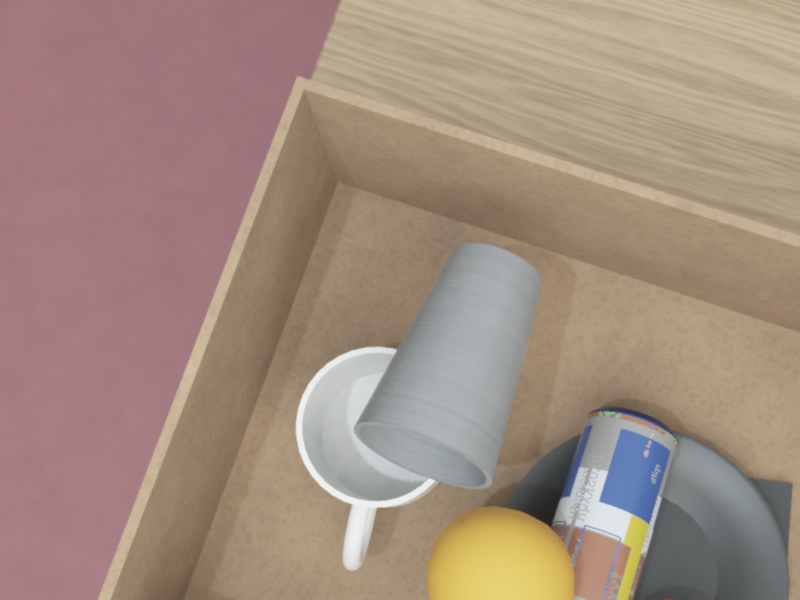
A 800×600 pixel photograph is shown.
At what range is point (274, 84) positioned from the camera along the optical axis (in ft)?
5.418

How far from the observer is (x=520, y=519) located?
0.563 metres

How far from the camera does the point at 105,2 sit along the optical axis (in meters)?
1.687

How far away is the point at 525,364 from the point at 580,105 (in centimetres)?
17.4

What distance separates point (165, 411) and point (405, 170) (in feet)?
3.299

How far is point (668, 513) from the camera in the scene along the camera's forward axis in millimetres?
675

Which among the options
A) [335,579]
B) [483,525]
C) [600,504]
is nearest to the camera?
[483,525]

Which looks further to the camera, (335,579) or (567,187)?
(335,579)

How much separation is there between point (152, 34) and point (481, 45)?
40.95 inches

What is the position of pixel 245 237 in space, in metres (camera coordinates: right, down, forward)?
(-0.076, -0.031, 0.558)

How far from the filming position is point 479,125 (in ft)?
2.426

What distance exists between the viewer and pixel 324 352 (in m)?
0.715

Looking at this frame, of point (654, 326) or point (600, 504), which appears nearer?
point (600, 504)

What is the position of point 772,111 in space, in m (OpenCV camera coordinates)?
(0.240, -0.121, 0.731)

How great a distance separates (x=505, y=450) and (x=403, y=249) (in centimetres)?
14.2

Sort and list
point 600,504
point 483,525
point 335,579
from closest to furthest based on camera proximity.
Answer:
point 483,525 → point 600,504 → point 335,579

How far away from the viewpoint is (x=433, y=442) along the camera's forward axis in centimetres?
59.8

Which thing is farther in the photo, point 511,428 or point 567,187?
point 511,428

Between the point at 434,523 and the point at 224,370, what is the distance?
177 mm

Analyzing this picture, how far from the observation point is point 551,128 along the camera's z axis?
737mm

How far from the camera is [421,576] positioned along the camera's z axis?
688mm

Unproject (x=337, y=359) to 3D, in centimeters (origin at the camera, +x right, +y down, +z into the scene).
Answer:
(-3.4, 3.2, 61.6)

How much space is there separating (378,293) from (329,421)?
0.087 meters
